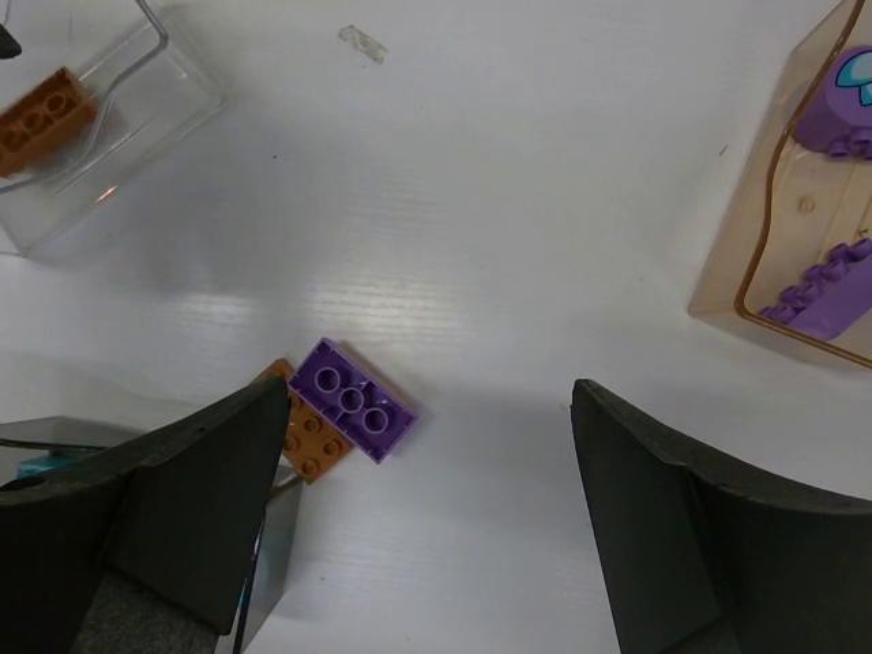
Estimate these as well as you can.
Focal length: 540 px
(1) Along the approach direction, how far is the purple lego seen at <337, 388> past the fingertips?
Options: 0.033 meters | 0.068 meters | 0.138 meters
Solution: 0.068 meters
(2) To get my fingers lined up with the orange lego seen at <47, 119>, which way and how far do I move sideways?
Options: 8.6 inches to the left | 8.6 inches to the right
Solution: 8.6 inches to the left
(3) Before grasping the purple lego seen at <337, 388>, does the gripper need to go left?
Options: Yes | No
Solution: Yes
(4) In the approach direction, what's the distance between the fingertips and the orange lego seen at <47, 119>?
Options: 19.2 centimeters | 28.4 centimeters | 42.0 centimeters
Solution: 19.2 centimeters
